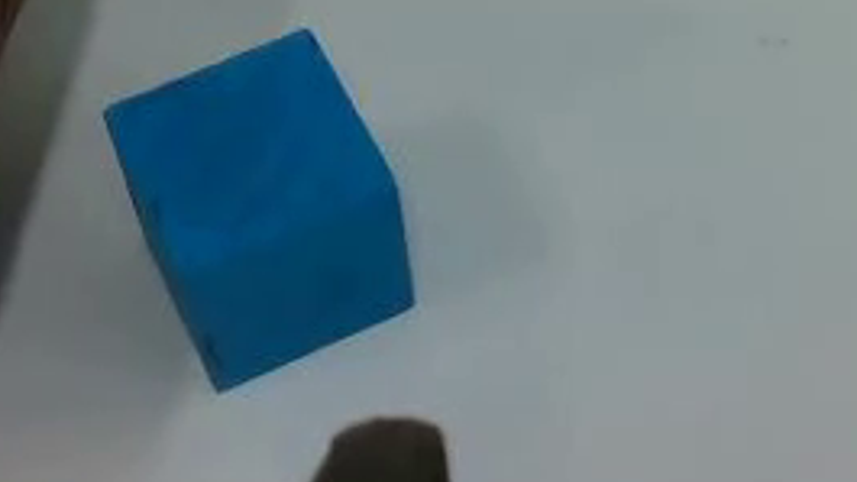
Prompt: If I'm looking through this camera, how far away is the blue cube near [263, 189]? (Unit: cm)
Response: It's about 41.0 cm away.

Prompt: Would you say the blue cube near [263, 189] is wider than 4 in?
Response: no

